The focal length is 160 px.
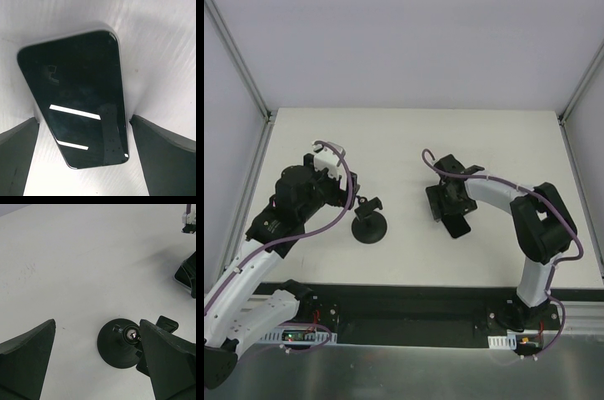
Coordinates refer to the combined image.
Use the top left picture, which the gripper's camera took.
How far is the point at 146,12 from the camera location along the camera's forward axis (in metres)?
0.107

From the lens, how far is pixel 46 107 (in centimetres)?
13.3

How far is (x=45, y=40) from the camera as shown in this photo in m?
0.111

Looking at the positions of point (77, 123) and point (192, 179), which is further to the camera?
point (77, 123)

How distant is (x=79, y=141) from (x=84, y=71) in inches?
3.02

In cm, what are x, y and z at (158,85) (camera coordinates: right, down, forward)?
(5.1, -1.0, 13.7)

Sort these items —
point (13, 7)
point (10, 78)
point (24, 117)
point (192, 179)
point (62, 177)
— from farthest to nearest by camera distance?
point (62, 177)
point (24, 117)
point (10, 78)
point (13, 7)
point (192, 179)

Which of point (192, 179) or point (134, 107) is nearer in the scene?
point (192, 179)

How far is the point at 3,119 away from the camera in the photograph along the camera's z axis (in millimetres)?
146

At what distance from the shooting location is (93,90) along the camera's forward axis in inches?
5.09

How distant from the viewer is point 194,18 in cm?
11.1

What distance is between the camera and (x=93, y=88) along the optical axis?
12.9cm

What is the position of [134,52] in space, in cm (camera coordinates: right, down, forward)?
(2.7, -3.4, 12.0)

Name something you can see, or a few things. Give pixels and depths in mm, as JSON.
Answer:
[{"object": "phone", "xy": [73, 81], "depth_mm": 124}, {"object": "table", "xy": [167, 61], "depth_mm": 126}]

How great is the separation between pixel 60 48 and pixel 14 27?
0.034 metres

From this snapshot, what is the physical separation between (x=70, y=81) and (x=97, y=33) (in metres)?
0.041

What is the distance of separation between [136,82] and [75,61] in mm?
54

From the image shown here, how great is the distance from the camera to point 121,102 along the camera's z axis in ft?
0.452
